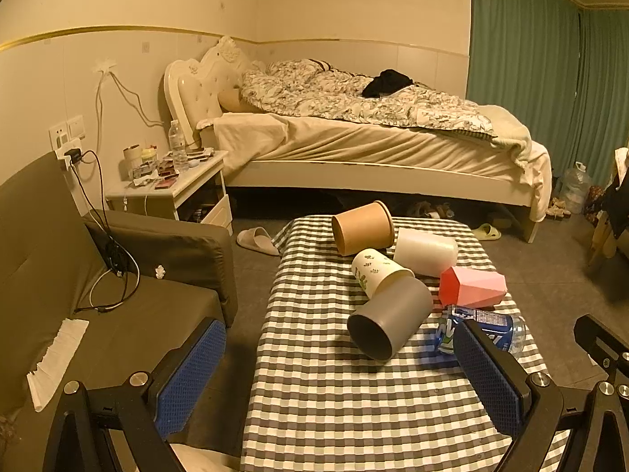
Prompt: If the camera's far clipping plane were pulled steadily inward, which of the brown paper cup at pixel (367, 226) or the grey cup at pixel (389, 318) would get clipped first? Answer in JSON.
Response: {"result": "the brown paper cup"}

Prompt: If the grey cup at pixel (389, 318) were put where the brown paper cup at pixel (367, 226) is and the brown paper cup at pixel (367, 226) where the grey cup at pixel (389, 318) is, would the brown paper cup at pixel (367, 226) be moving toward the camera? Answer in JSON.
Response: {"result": "yes"}

